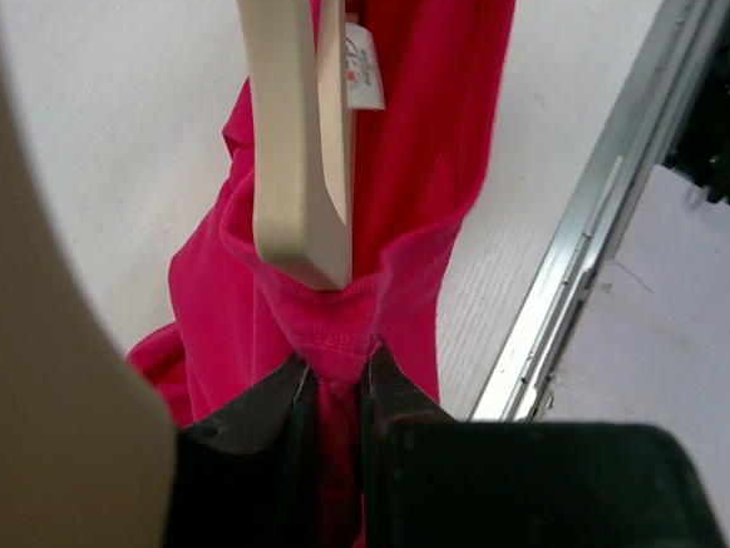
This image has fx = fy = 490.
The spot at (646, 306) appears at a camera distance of 374 mm.
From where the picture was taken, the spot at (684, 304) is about 378 mm away.
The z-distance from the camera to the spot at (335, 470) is 106 mm.
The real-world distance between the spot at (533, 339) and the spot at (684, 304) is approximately 125 mm.
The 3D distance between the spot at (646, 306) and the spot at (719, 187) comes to 116 mm.
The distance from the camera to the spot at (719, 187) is 390 mm.
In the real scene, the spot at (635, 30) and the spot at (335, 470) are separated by 457 mm, point to point.
